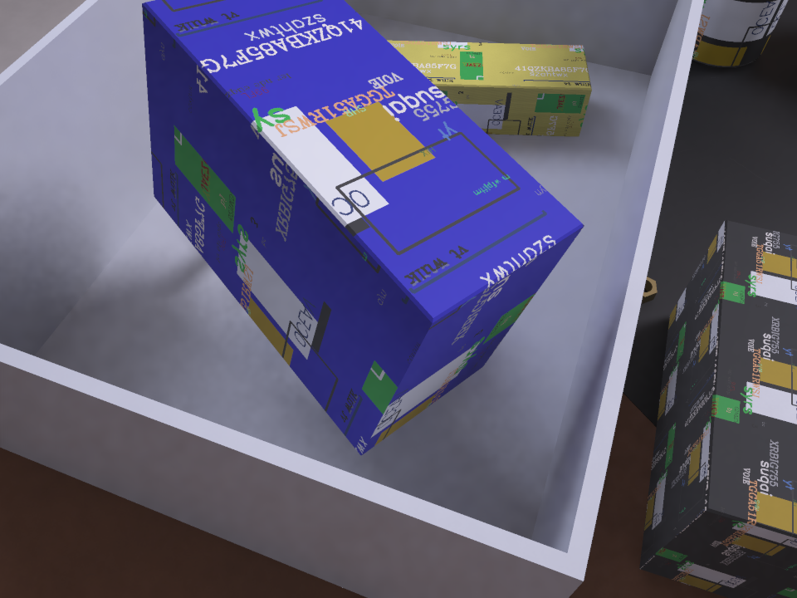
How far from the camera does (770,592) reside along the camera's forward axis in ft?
0.82

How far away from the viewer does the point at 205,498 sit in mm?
237

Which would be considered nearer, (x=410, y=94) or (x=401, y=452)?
(x=410, y=94)

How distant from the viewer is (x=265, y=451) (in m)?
0.18

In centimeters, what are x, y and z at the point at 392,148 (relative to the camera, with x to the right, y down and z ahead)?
(-0.2, -4.6, 20.6)

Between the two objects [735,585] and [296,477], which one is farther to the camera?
[735,585]

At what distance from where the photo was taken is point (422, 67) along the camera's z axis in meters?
0.41

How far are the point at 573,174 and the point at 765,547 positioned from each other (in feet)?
0.79

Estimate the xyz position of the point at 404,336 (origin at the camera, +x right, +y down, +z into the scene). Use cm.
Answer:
(0.2, 1.0, 18.6)

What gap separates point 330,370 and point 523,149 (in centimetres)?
24.1

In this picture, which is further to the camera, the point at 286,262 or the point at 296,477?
the point at 286,262

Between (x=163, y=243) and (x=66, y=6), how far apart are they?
1.60m

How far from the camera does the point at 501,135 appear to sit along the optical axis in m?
0.42

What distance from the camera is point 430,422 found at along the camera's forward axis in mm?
310

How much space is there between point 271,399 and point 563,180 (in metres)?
0.21

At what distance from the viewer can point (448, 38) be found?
19.09 inches

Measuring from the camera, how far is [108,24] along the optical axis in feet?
1.03
